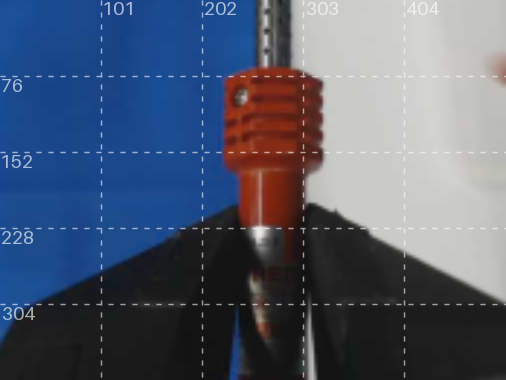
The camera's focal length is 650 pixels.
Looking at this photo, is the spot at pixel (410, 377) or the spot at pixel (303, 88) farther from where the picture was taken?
The spot at pixel (303, 88) is deeper.
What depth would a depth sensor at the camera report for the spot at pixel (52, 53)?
Roughly 14.3 inches from the viewpoint.
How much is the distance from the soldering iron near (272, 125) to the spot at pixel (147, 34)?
9.2 inches
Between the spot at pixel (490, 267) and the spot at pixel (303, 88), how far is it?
They're about 6.9 inches apart.
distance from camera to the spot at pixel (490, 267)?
Depth: 11.4 inches.
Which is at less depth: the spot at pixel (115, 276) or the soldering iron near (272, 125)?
The spot at pixel (115, 276) is in front.
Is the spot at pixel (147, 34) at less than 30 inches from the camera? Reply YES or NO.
YES
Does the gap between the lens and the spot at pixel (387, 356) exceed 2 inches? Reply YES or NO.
YES
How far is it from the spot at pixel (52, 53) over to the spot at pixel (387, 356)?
I'd say 13.0 inches.
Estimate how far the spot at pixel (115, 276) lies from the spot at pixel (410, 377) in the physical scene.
approx 1.9 inches
